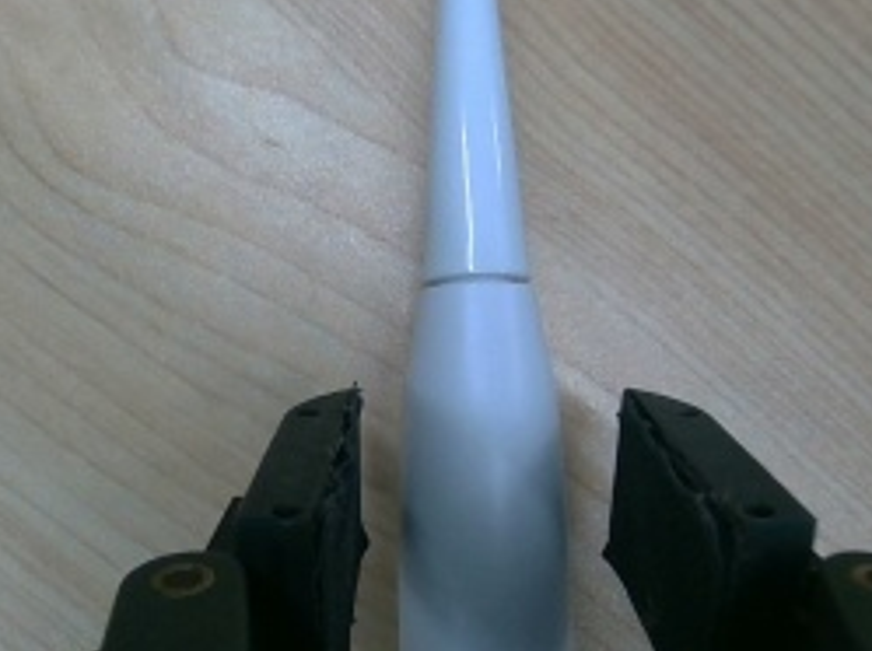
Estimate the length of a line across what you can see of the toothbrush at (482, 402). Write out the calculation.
True size ≈ 1.8 cm
Endpoints: (408, 404), (555, 401)
Size in pixels = √((555 - 408)² + (404 - 401)²) = 147 px
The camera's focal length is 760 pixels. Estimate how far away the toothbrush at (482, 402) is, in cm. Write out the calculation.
Depth = focal length × true size / size in pixels = 760 × 1.8 / 147 = 9.3 cm
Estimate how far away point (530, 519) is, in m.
0.089
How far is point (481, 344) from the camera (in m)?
0.090
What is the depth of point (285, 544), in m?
0.070
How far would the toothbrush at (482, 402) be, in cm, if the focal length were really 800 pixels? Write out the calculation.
Depth = focal length × true size / size in pixels = 800 × 1.8 / 147 = 9.8 cm
